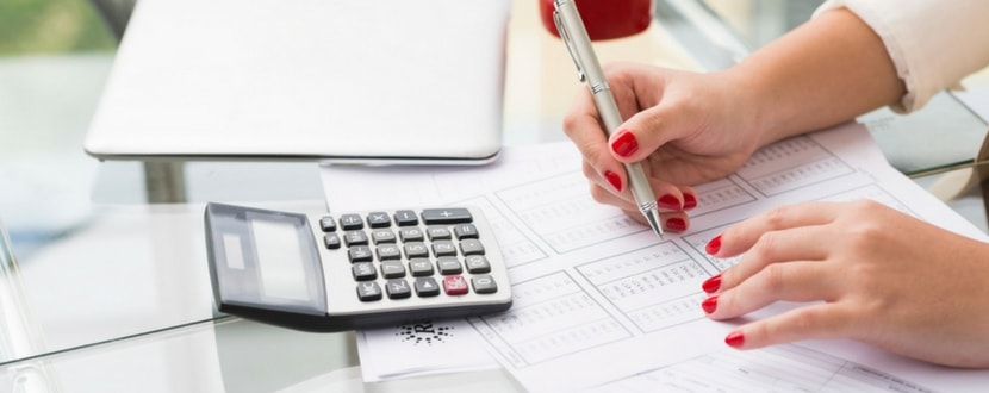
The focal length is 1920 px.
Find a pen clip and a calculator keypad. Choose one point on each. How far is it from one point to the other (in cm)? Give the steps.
Pen clip: pixel (568, 44), depth ≈ 97.1 cm
Calculator keypad: pixel (411, 253), depth ≈ 90.5 cm
Offset across the image ≈ 12.9 cm
Depth offset = 97.1 - 90.5 = 6.6 cm
Total distance = sqrt(offset across the image^2 + depth offset^2) = sqrt(12.9^2 + 6.6^2) = 14.5 cm
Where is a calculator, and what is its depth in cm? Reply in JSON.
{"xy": [353, 267], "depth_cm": 89.7}
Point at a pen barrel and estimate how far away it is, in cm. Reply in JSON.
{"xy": [613, 126], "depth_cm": 95.7}
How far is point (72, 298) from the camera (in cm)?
92.5
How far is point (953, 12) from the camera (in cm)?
104.2
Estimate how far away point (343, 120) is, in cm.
102.0
